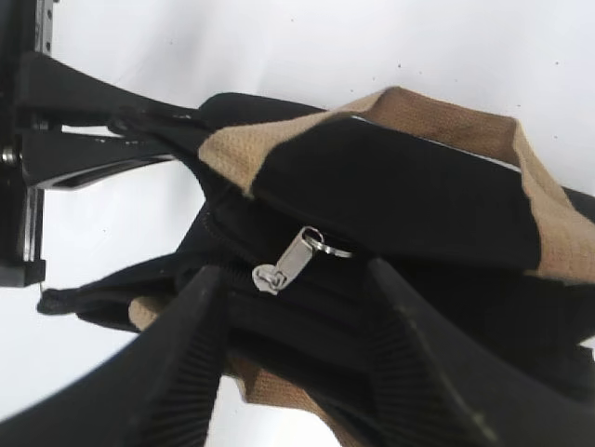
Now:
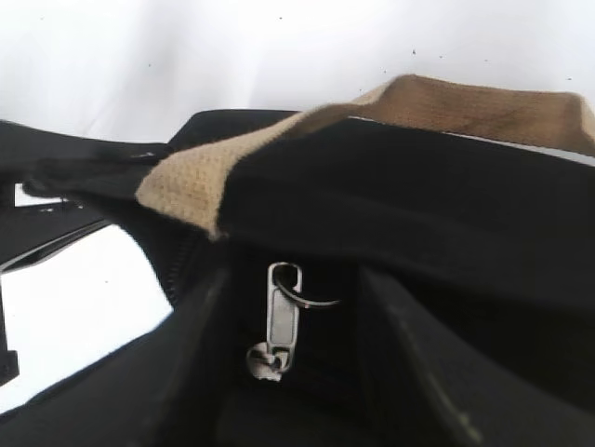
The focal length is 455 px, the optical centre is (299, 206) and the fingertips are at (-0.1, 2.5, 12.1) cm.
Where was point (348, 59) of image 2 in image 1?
[345, 63]
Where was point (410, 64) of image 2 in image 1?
[395, 76]
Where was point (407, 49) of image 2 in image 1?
[394, 63]
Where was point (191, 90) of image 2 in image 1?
[207, 71]
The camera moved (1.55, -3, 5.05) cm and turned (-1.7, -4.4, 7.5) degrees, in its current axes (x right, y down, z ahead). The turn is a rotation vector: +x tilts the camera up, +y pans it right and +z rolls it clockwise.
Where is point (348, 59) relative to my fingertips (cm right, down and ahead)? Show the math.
Match in image 1: (345, 63)
Lens distortion: small, but there's too little parallax to triangulate reliably
Depth by eye ≈ 28.3 cm
Right of the camera = (x - centre x) · depth / focal length = (348 - 299) · 28.3 / 455 = 3.0 cm
Down from the camera = (y - centre y) · depth / focal length = (59 - 206) · 28.3 / 455 = -9.1 cm
From the fingertips = (right, down, depth) - fingertips = (3.0, -9.1, 28.3) - (-0.1, 2.5, 12.1) = (3.1, -11.6, 16.2) cm
Would the fingertips close on that exact spot? no
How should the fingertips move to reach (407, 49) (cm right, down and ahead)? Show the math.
Match in image 1: (394, 63)
Lens distortion: small
Corrected for the turn = (394, 63) rotated by (1.7, 4.4, -7.5) degrees = (411, 31)
Disparity in y = 31 - 49 = -18 px
Pixels from centre = 31 - 206 = -175 px
Depth = (focal length · move down - pixels from centre · move ahead) / disparity = (455 · (-3) - (-175) · 5.05) / (-18) = (-1365 - (-883.75)) / (-18) = -481.25 / (-18) = 26.7 cm
Right of the camera = (x - centre x) · depth / focal length = (407 - 299) · 26.7 / 455 = 6.3 cm
Down from the camera = (y - centre y) · depth / focal length = (49 - 206) · 26.7 / 455 = -9.2 cm
From the fingertips = (right, down, depth) - fingertips = (6.3, -9.2, 26.7) - (-0.1, 2.5, 12.1) = (6.4, -11.7, 14.6) cm
Would the fingertips close on that exact spot? no
